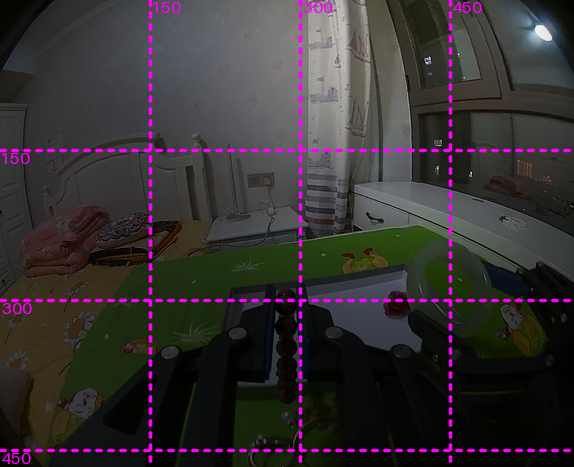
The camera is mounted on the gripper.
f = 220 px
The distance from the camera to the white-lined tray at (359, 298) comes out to 31.5 centimeters.
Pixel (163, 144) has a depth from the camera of 119.3 centimeters.
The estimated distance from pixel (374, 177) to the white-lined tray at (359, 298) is 87.6 centimeters.
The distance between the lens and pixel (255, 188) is 142.0 centimeters.
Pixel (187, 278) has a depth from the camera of 41.1 centimeters.
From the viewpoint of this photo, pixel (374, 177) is 102.5 centimeters away.
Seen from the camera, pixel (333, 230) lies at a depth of 116.8 centimeters.
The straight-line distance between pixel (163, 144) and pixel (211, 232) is 70.0 centimeters.
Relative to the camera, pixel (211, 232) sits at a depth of 114.8 centimeters.
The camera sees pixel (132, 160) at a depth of 113.7 centimeters.
